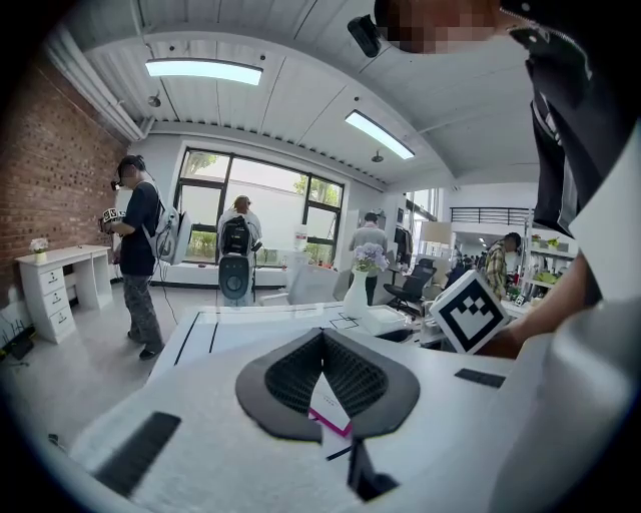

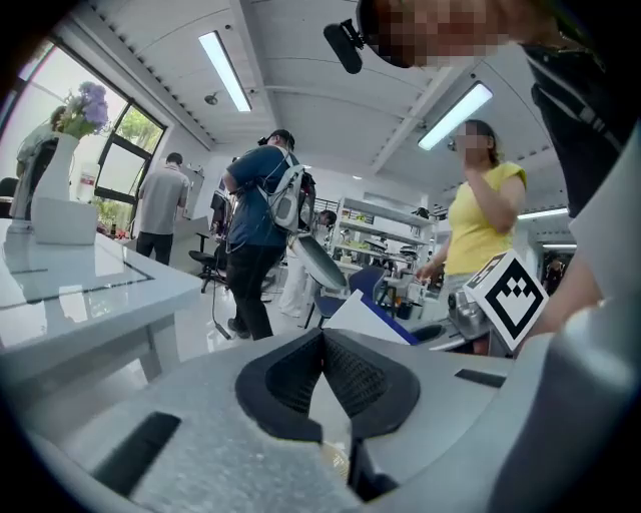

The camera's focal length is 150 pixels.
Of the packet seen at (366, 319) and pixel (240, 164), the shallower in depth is the packet seen at (366, 319).
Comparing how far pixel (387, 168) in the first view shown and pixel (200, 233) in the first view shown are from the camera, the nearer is pixel (200, 233) in the first view shown.
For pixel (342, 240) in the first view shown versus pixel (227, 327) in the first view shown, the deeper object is pixel (342, 240) in the first view shown.
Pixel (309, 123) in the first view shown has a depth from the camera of 6.3 ft.
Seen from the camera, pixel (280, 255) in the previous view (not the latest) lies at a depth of 10.6 ft.
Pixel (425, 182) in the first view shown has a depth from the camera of 9.4 ft.
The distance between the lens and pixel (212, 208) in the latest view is 10.2 ft.
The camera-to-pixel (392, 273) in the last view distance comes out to 9.2 ft.
